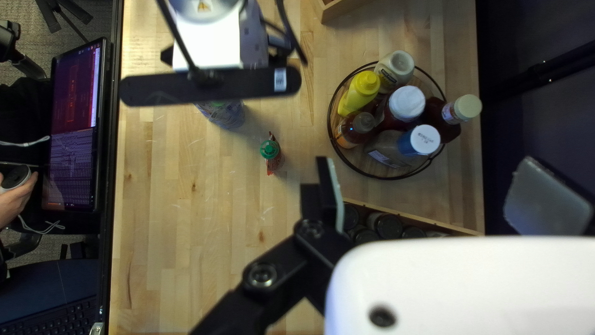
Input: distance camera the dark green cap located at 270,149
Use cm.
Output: 54.1 cm.
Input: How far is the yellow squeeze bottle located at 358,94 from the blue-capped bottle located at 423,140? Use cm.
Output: 14.2 cm.
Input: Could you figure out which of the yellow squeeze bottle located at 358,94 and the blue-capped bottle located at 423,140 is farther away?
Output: The yellow squeeze bottle.
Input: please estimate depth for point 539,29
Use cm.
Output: 72.9 cm.
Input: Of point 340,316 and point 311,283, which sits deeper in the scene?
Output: Point 311,283.
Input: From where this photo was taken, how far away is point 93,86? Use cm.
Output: 68.4 cm.
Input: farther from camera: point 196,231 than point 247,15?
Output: Yep.
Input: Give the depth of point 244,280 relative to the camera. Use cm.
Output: 10.4 cm.
